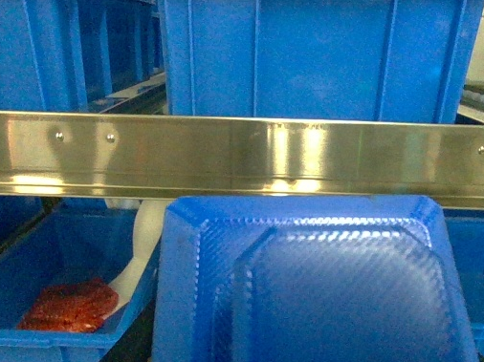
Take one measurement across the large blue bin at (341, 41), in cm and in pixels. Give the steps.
True size ≈ 30.9 cm
Endpoints: (164, 37), (471, 45)
Size in the image = √((471 − 164)² + (45 − 37)²) = 307 px
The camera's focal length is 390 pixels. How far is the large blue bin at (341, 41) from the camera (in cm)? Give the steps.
Distance = focal length × true size ÷ size in the image = 390 × 30.9 ÷ 307 = 39.3 cm
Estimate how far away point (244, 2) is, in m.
0.37
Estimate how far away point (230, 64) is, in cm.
39.0
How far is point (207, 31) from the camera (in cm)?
37.7
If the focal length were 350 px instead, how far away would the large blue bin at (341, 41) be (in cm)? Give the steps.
Distance = focal length × true size ÷ size in the image = 350 × 30.9 ÷ 307 = 35.2 cm
